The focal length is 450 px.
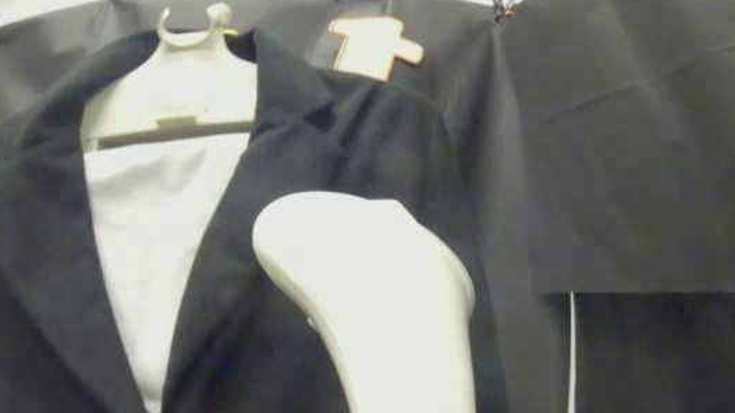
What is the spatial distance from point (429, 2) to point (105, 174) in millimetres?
916

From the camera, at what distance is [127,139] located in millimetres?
288

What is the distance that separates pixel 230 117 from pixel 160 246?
115 millimetres

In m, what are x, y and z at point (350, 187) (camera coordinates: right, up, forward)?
(-0.011, 0.015, 0.291)

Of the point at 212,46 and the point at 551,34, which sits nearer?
the point at 212,46

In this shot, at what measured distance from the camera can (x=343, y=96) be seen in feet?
1.077

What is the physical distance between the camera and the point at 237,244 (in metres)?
0.251

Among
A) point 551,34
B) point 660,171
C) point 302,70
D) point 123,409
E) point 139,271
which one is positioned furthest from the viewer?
point 551,34

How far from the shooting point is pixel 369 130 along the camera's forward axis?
1.051 ft

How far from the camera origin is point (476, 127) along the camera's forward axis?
936mm

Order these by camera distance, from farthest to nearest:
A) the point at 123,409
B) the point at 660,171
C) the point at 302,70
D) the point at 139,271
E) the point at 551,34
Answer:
the point at 551,34
the point at 660,171
the point at 302,70
the point at 139,271
the point at 123,409

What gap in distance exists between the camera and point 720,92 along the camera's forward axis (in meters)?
0.435

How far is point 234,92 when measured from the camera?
1.053 ft

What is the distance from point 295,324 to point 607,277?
0.569 meters

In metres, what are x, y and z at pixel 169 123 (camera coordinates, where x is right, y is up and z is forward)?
(-0.143, 0.077, 0.299)

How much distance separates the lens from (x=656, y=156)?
0.552m

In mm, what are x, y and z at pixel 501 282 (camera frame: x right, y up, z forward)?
(273, -174, 872)

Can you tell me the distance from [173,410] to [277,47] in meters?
0.302

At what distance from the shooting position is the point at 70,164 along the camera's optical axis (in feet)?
0.821

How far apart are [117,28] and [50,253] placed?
744mm

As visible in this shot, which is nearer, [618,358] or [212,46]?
[212,46]

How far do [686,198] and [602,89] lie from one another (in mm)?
267

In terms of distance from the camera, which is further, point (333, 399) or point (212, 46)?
point (212, 46)
